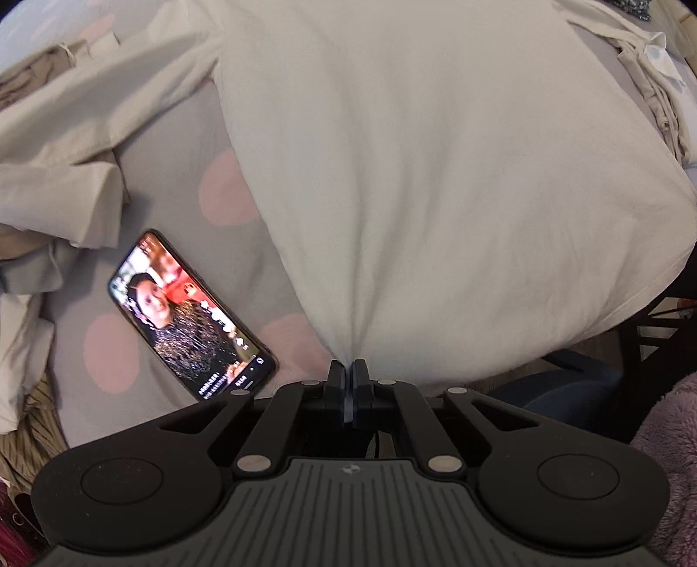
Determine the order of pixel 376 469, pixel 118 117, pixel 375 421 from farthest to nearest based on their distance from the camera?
pixel 118 117 → pixel 375 421 → pixel 376 469

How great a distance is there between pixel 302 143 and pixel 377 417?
218 millimetres

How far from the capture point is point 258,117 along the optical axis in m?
0.24

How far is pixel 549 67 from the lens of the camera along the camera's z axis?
0.28 m

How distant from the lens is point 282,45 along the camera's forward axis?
0.809 feet

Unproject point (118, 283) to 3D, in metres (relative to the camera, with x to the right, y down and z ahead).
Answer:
(-0.205, -0.008, 0.234)

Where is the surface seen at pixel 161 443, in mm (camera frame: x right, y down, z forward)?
(-45, 36, 62)

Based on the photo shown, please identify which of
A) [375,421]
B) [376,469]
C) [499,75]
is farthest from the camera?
[499,75]

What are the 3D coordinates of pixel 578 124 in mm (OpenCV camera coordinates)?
(263, -194, 271)

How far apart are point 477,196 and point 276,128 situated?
7.03 inches

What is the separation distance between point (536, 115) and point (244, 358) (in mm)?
370

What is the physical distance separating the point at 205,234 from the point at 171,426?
8.13 inches

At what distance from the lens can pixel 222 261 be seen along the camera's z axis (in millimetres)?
249

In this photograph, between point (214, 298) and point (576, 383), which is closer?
point (214, 298)

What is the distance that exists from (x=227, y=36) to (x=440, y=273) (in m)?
0.33

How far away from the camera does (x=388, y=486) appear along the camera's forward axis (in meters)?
0.06

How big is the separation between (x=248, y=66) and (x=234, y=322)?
23.7 cm

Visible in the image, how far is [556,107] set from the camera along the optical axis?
0.888ft

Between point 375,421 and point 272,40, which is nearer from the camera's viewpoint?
point 375,421

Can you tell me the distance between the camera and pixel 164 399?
0.798 ft

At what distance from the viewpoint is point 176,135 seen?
245mm

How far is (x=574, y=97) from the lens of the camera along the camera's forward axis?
0.28 meters

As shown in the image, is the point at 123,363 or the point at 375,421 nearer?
the point at 375,421
